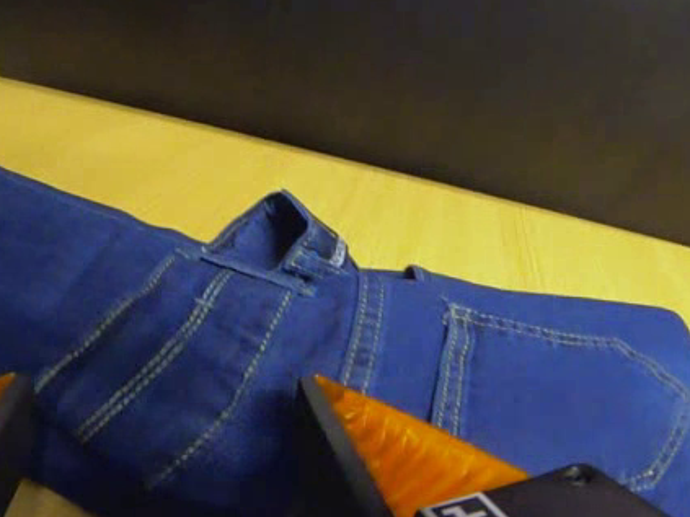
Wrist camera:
From the lens, the surface at (318, 388) is about 0.157 meters away.
Looking through the camera, the surface at (483, 176) is about 0.452 meters away.
From where the picture was taken, the surface at (79, 480) is about 0.149 meters away.
The actual distance between the surface at (318, 388) and the surface at (483, 176) is close to 0.344 meters.
The surface at (511, 481) lies at a distance from the surface at (41, 20) of about 0.558 meters.
Of the pair the surface at (340, 13) and the surface at (511, 481), the one farther out is the surface at (340, 13).
The z-distance from the camera to the surface at (198, 300) is 0.197 meters.
